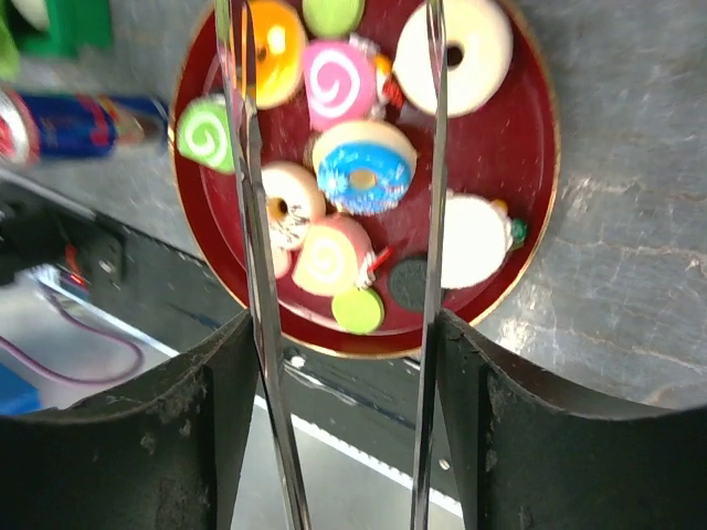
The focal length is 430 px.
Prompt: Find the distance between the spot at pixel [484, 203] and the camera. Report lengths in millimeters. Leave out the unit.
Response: 272

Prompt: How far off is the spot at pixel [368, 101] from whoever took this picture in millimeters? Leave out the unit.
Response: 279

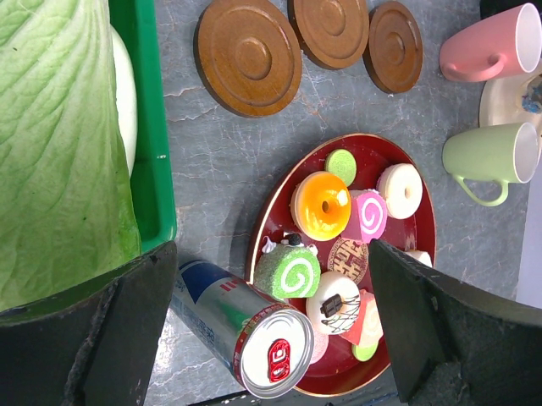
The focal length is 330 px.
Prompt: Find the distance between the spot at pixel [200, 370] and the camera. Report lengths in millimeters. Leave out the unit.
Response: 306

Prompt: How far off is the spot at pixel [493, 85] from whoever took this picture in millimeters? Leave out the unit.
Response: 554

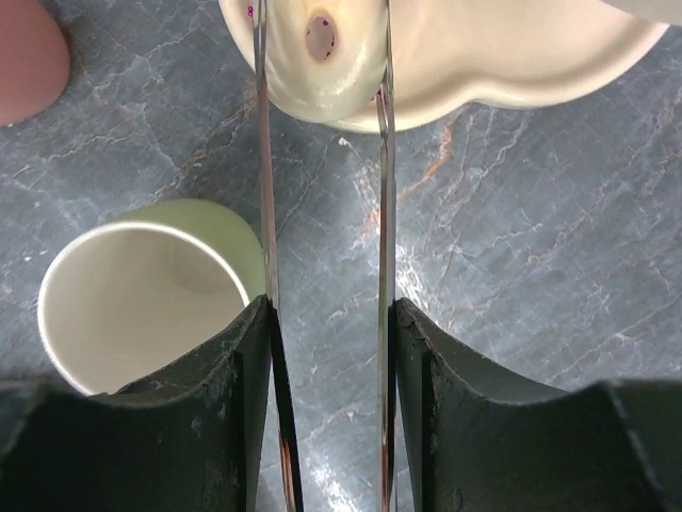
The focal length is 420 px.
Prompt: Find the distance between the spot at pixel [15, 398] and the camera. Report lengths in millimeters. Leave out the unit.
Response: 34

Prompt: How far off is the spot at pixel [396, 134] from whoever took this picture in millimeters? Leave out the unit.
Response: 243

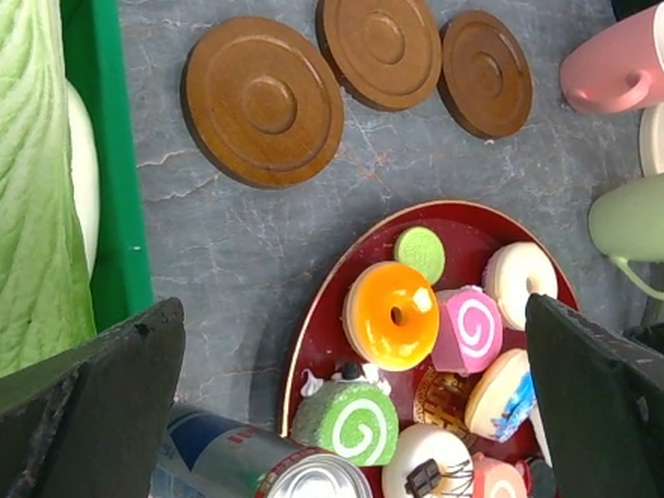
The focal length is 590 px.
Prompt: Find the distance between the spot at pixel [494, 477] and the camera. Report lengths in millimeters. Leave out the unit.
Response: 403

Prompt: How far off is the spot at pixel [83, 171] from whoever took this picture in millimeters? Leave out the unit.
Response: 259

